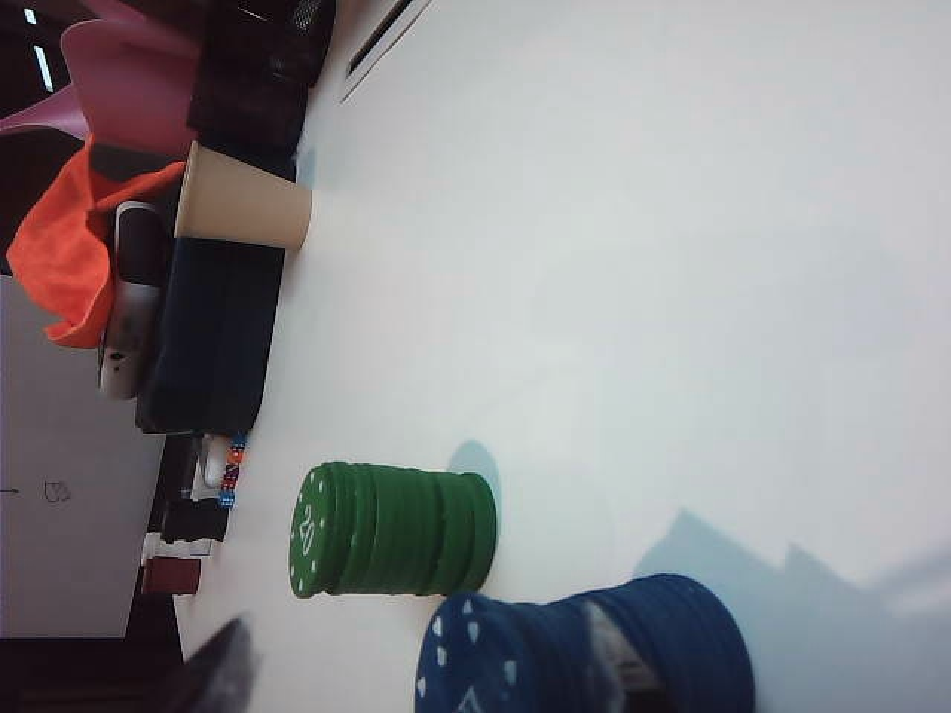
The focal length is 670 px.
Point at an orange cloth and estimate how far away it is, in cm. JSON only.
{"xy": [75, 268], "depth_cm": 59.6}
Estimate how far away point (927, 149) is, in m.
0.11
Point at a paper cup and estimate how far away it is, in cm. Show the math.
Position in the image: (247, 207)
Edge pixels: (238, 242), (252, 167)
Size in pixels = √((252 - 238)² + (242 - 167)²) = 76 px
True size ≈ 5.8 cm
Depth = focal length × true size / size in pixels = 670 × 5.8 / 76 = 51.1 cm
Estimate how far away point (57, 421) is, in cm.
205.8
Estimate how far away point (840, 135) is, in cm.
12.8
